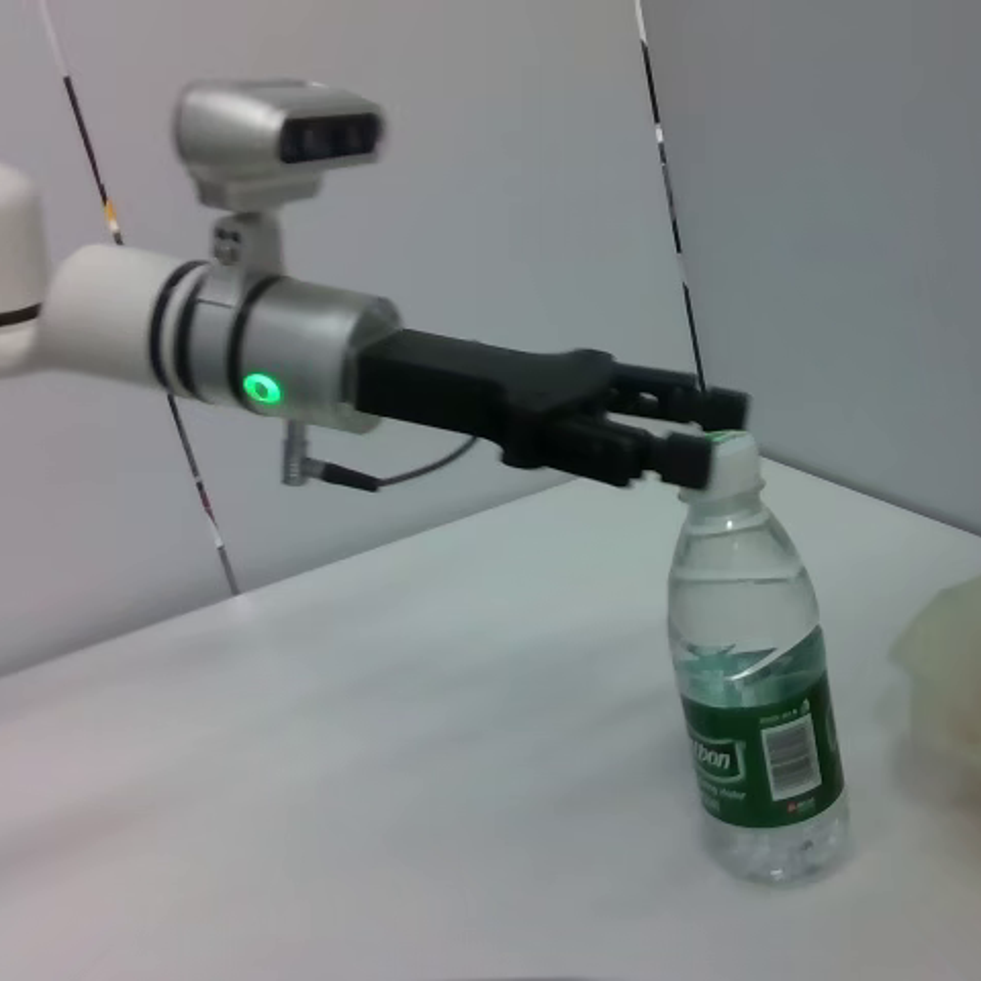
Q1. is the bottle over 0.032m wide
A1. yes

Q2. Let me know the length of the bottle.
A2. Maybe 0.182m.

Q3. From this vantage point, how far off is the bottle?
A3. Roughly 0.459m.

